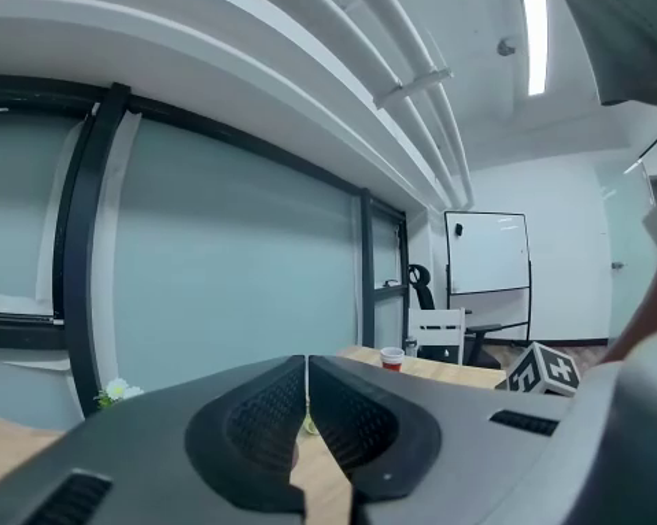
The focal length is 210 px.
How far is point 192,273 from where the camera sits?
726 mm

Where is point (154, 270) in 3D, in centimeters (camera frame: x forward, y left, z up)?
(61.5, 64.1, -3.6)

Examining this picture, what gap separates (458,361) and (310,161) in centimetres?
159.8

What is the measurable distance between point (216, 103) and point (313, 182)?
0.757 metres

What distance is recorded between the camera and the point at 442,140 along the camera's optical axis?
2.463 m

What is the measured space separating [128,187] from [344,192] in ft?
4.452

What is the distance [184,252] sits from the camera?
703 mm

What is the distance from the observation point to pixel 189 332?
0.703 meters

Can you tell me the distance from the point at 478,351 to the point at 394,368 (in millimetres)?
1018

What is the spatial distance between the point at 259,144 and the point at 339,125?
0.423 meters

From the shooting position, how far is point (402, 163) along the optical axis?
1582 millimetres

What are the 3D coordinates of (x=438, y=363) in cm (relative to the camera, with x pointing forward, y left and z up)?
(70.8, -42.2, -38.7)

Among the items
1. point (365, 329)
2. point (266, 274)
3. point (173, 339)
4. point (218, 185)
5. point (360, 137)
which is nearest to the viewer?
point (173, 339)

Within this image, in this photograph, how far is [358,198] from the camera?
163.6 centimetres

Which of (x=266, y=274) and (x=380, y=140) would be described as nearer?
(x=266, y=274)

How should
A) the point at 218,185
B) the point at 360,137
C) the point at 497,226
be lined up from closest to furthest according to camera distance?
1. the point at 218,185
2. the point at 360,137
3. the point at 497,226

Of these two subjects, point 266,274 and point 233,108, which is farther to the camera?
point 266,274

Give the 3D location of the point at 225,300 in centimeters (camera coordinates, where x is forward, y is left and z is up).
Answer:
(83.0, 44.6, -17.2)

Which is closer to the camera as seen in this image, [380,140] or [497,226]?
[380,140]

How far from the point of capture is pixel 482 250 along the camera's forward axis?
1.978m

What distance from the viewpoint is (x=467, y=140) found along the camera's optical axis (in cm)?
250.2

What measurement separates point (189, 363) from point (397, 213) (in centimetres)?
217.6

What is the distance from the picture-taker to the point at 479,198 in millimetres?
2486
